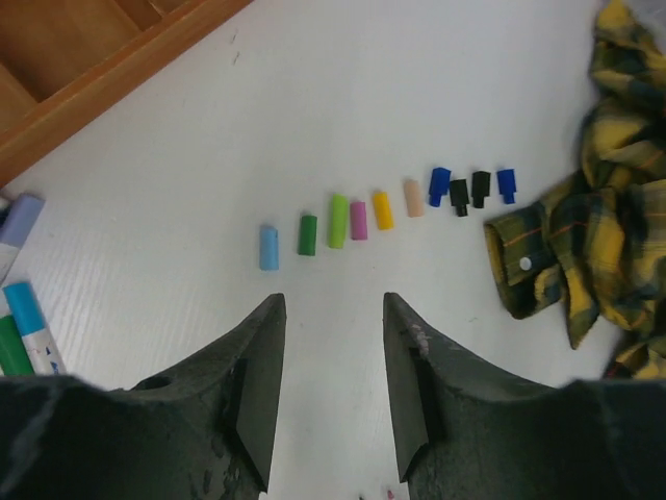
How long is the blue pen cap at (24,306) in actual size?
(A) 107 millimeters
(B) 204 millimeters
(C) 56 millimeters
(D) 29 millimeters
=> D
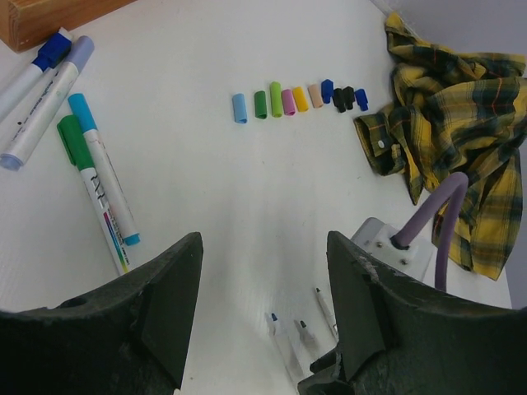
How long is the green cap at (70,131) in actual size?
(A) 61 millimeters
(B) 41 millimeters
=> B
